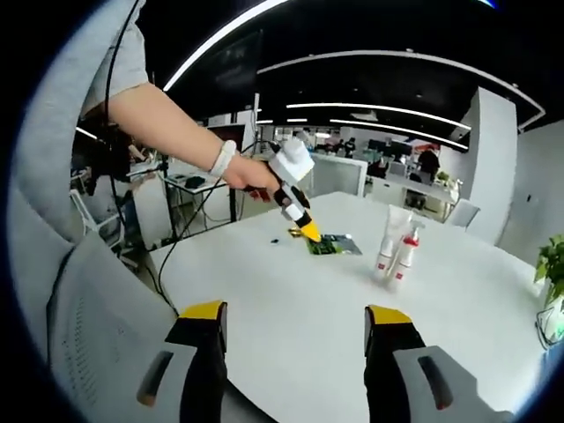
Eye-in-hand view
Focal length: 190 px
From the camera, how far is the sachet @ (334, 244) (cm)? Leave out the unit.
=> 56.5
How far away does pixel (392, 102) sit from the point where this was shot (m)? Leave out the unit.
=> 3.433
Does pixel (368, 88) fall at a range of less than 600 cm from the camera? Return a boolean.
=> True
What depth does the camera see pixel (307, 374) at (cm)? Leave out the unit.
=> 20.2
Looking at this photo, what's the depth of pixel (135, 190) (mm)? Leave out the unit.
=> 1225
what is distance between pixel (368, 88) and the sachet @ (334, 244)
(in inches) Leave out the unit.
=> 166.3
